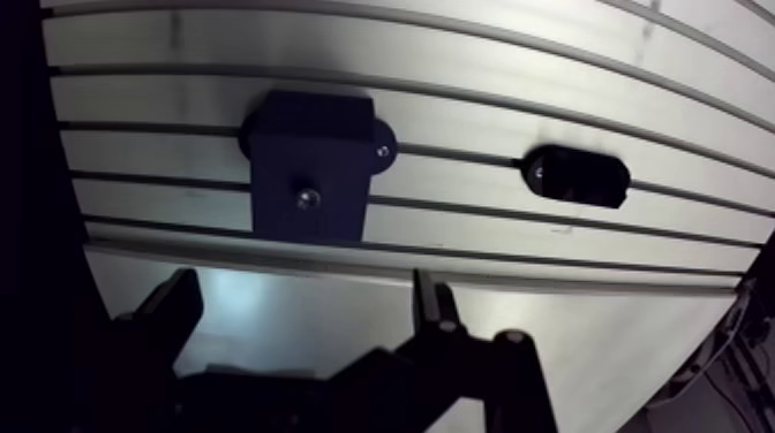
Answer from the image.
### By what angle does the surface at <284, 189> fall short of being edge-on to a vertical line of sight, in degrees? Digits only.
89

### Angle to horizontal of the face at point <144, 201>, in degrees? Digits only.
0

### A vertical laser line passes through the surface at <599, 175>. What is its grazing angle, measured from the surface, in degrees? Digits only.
22

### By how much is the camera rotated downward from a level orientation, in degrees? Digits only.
53

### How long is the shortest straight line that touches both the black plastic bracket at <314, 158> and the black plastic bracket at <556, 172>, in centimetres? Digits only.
10

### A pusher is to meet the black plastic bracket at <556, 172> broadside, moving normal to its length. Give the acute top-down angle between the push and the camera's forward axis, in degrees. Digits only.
4

